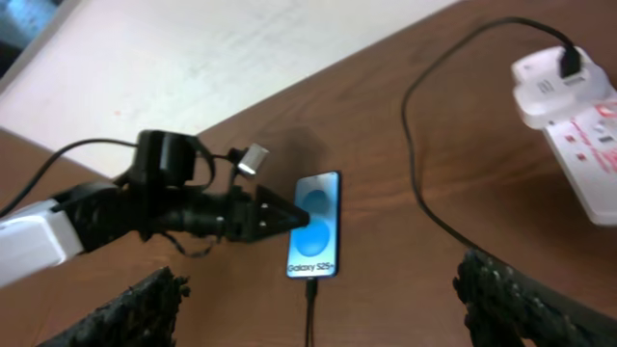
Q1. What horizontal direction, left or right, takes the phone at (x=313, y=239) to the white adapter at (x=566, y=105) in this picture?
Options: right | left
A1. right

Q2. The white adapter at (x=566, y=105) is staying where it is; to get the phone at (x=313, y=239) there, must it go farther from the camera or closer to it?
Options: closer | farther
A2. closer

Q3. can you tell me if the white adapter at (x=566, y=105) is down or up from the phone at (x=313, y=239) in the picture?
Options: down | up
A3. up

